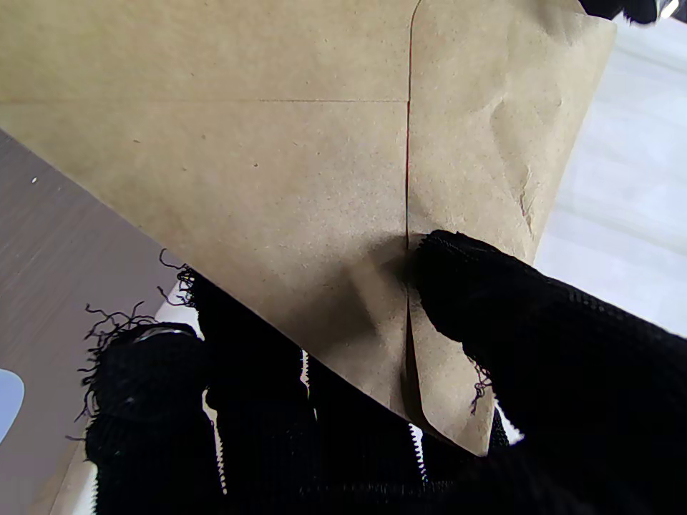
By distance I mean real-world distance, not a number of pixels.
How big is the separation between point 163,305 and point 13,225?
25.5cm

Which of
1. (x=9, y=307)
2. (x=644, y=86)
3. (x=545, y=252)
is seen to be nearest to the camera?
(x=9, y=307)

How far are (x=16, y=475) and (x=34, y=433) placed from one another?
0.134 feet

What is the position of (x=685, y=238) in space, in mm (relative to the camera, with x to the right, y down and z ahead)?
(543, -30, 579)

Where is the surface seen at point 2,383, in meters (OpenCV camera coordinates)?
(-0.238, 0.089, 0.288)

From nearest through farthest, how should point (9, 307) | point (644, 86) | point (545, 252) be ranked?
1. point (9, 307)
2. point (545, 252)
3. point (644, 86)

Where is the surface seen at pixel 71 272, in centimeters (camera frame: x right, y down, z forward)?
(-20.3, 1.2, 30.8)

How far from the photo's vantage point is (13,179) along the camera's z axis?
0.745ft

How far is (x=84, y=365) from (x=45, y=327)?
90mm

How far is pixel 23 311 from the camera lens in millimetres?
277

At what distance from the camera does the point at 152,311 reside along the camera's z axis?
0.47m

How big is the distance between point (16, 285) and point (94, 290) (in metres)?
0.08

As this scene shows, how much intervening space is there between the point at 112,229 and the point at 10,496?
0.26 m

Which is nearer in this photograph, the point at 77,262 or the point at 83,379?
the point at 77,262

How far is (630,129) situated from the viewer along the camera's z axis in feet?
2.21

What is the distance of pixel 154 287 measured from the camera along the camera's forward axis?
44.6 centimetres

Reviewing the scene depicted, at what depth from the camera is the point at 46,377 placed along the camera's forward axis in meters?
0.34

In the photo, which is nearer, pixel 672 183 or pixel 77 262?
pixel 77 262

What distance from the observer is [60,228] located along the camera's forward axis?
0.909ft

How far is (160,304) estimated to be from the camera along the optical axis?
479mm

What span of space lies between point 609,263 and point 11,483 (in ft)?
2.41

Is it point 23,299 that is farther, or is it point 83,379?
point 83,379

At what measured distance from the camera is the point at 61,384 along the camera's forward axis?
1.177 feet
